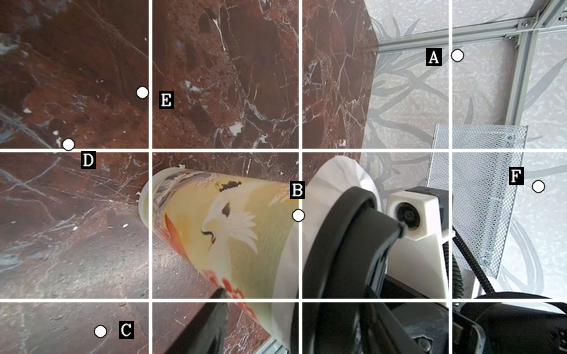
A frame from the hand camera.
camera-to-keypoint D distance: 146 millimetres
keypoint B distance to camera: 86 millimetres
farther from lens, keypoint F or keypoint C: keypoint F
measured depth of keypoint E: 176 millimetres
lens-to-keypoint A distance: 650 millimetres
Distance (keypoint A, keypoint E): 848 millimetres
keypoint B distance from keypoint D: 163 millimetres
